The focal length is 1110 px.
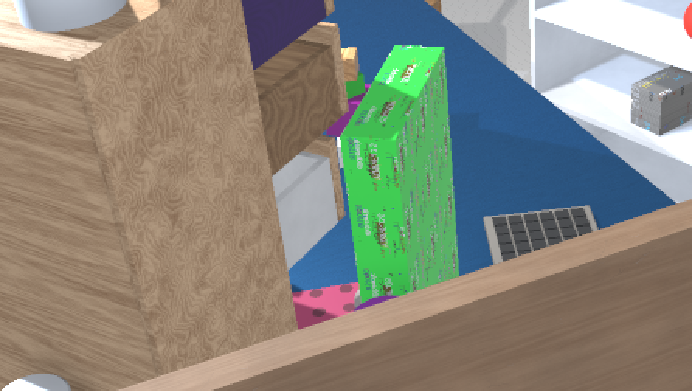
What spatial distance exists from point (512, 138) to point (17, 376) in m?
0.751

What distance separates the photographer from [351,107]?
4.881ft

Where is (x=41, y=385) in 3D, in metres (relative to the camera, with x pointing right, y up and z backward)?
(-0.287, -0.179, -1.034)

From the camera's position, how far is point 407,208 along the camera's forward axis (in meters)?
1.039

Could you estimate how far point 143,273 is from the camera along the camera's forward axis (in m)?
0.901

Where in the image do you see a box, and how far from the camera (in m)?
(402, 177), 1.014 m

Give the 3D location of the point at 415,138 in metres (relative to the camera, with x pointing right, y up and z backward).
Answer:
(0.065, 0.053, -1.045)

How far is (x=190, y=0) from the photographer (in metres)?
0.877

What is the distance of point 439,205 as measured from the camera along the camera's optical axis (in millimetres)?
1164

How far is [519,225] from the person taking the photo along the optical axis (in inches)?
52.45

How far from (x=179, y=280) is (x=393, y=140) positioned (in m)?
0.224

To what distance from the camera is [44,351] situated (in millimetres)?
1046

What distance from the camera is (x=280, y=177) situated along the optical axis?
3.898 feet
